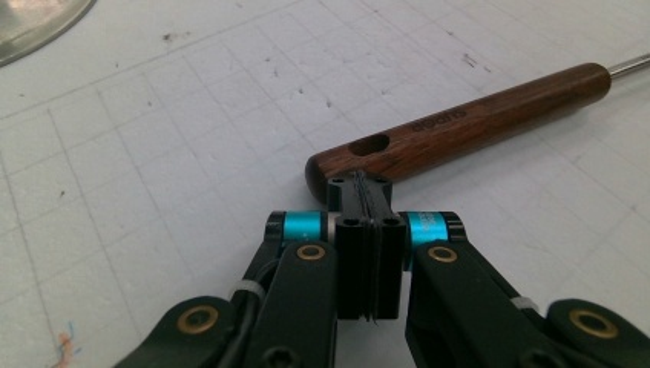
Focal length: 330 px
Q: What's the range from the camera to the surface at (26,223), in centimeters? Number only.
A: 11.3
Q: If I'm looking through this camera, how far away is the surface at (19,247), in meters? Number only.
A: 0.108
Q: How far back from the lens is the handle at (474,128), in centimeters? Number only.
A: 12.3
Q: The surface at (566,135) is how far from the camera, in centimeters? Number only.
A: 13.8
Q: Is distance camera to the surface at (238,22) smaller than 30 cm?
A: yes
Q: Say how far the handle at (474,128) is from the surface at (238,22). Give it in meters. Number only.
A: 0.128
